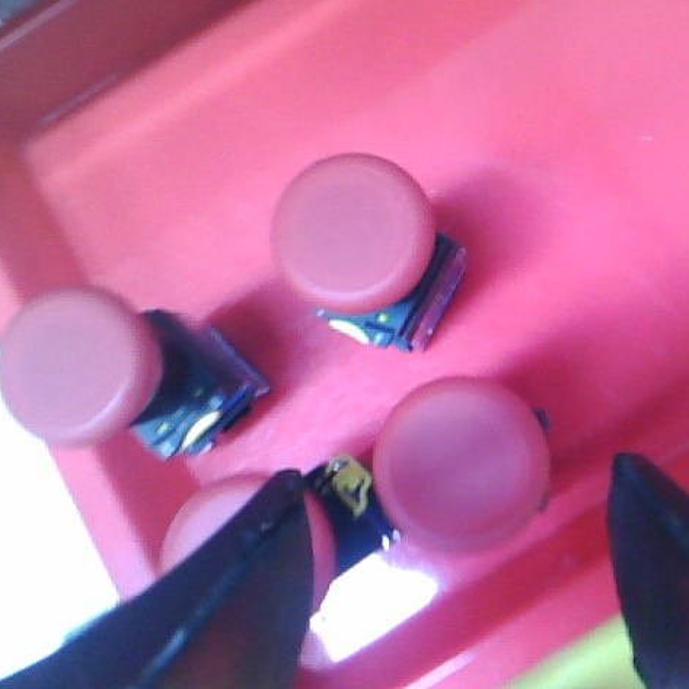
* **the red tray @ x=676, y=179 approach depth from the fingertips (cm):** 14.0
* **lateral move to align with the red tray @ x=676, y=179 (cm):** right 7.0
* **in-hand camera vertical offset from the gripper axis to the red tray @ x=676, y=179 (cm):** up 3.2
